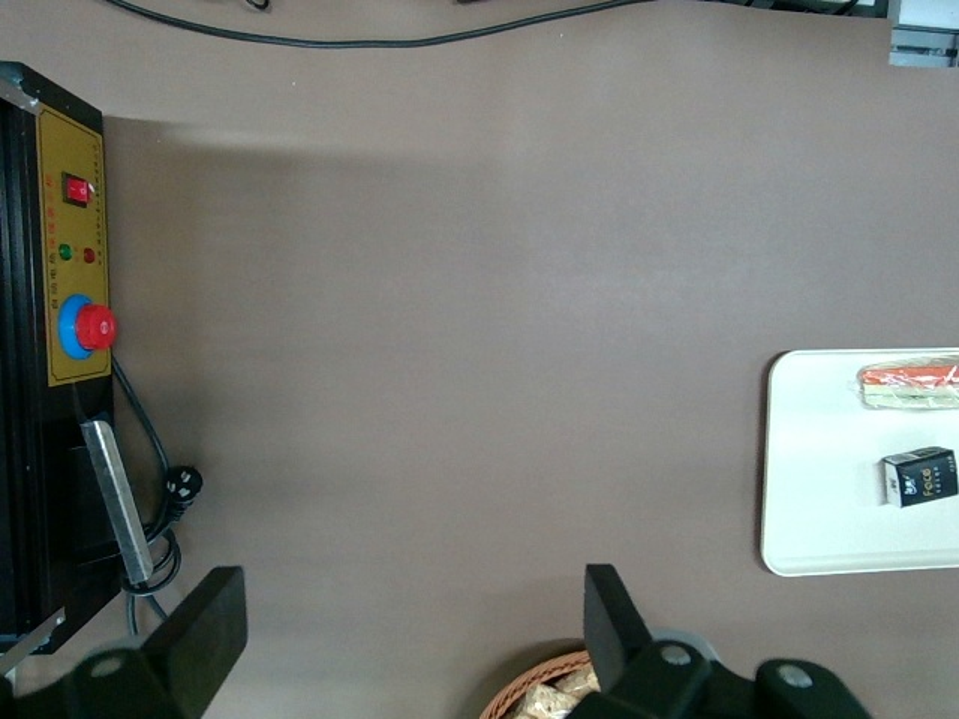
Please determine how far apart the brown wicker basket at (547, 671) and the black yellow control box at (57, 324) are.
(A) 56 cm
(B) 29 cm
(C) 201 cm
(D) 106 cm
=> A
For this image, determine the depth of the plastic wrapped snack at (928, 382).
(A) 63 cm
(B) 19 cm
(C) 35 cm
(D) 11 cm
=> A
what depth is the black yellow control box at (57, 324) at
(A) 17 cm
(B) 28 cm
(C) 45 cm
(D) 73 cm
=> C
